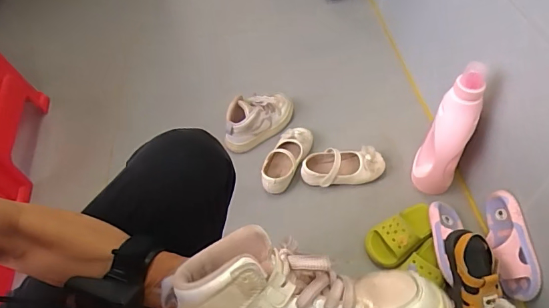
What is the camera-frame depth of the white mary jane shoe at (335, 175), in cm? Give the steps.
Opposite edges: (300, 169), (385, 163)
True size parallel to the image plane ≈ 19.0 cm
Size in the image = √((385 - 300)² + (169 - 163)²) = 85 px
Focal length ≈ 400 px
Depth = focal length × true size / size in the image = 400 × 19.0 / 85 = 89.4 cm
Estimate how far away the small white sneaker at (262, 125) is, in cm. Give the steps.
Opposite edges: (225, 115), (292, 115)
True size parallel to the image plane ≈ 16.2 cm
Size in the image = 292 - 225 = 67 px
Depth = focal length × true size / size in the image = 400 × 16.2 / 67 = 96.7 cm
